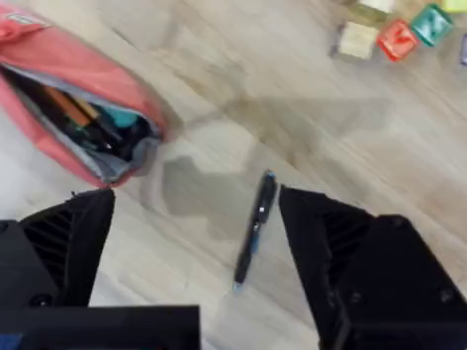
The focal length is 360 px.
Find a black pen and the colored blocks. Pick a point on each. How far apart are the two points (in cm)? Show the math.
Black pen: pixel (256, 226), depth ~ 39.9 cm
Colored blocks: pixel (398, 35), depth ~ 33.6 cm
Gap across the image ~ 22.3 cm
Depth gap = 39.9 - 33.6 = 6.3 cm
Distance = sqrt(gap across the image**2 + depth gap**2) = sqrt(22.3**2 + 6.3**2) = 23.2 cm
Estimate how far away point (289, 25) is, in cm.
36.8
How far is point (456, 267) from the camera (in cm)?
40.0
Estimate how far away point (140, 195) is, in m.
0.407
